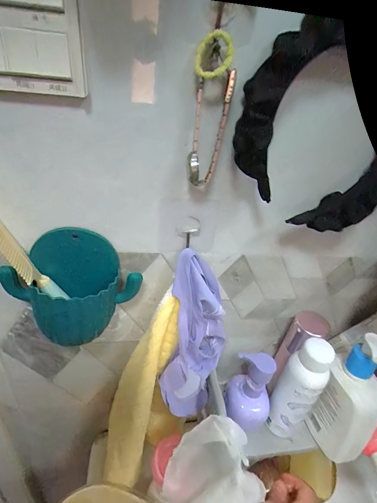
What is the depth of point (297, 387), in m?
0.356
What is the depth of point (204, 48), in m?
0.211
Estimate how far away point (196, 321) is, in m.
0.315
